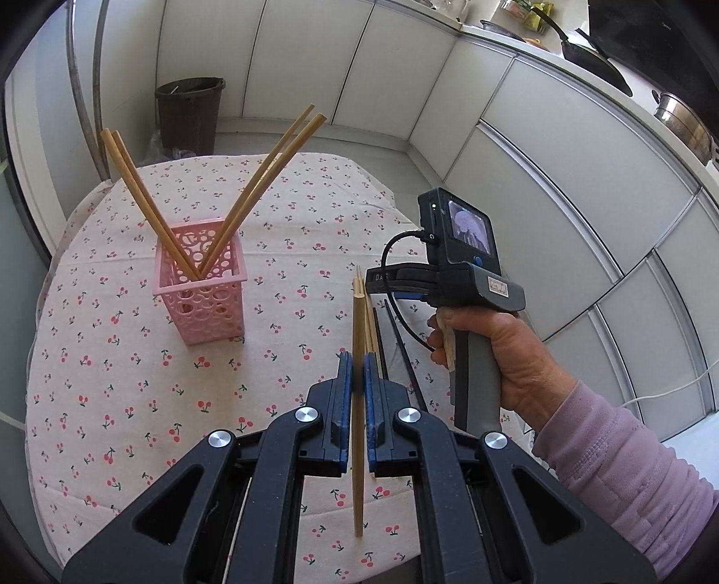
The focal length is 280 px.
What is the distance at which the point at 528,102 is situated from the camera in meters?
0.59

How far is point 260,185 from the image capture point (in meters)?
0.20

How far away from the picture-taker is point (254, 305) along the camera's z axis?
29.7 cm

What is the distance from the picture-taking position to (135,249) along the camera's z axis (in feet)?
0.92

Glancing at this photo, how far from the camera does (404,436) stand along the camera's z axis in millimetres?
71

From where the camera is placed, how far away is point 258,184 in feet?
0.65

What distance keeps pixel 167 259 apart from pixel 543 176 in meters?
0.87

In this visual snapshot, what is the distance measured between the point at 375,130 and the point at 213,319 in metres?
1.25

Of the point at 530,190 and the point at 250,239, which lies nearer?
the point at 250,239

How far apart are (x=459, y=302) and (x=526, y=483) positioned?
0.16 metres

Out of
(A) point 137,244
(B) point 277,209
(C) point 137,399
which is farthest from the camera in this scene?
(B) point 277,209

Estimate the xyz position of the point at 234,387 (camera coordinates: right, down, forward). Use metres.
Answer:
(-0.120, 0.092, 0.238)

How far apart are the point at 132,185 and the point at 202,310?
0.12 m

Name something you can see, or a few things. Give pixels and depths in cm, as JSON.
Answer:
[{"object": "pink perforated holder", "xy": [201, 287], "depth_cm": 18.3}, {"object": "dark bin", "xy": [191, 112], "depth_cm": 62.4}, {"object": "cherry-print tablecloth", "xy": [135, 382], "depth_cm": 19.8}]

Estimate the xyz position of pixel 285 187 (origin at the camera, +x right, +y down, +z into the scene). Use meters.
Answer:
(-0.123, -0.174, 0.427)

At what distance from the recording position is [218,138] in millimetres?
927

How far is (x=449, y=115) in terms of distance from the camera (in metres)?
0.95

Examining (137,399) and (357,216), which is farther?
(357,216)
